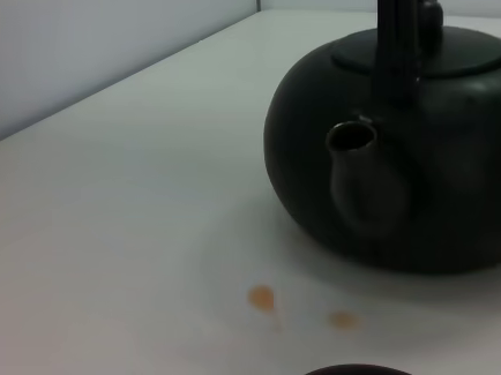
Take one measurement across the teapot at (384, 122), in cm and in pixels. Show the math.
Real size ~ 11.7 cm
Edges: (279, 199), (499, 39)
Apparent size = sqrt((499 - 279)**2 + (199 - 39)**2) = 272 px
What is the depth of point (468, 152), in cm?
26.5
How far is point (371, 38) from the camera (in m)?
0.326
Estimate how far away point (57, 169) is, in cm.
44.0
